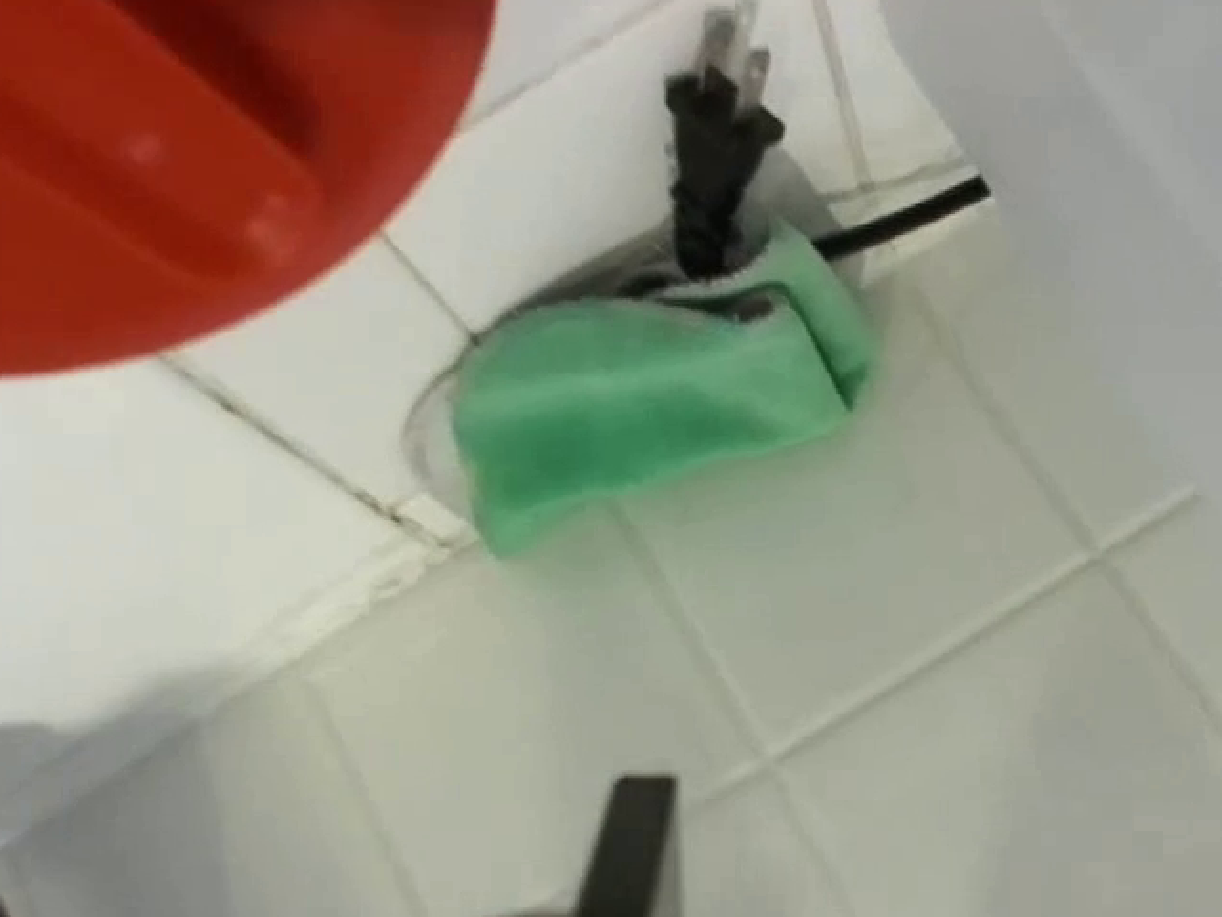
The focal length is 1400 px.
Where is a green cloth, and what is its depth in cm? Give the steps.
Pixel: (621, 392)
Opposite edges: (461, 454), (858, 303)
Span in the image = √((858 - 461)² + (454 - 303)²) = 425 px
True span ≈ 11.3 cm
Depth = focal length · true span / span in the image = 1400 · 11.3 / 425 = 37.2 cm
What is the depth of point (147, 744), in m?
0.43
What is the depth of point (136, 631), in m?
0.39
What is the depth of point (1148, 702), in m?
0.37
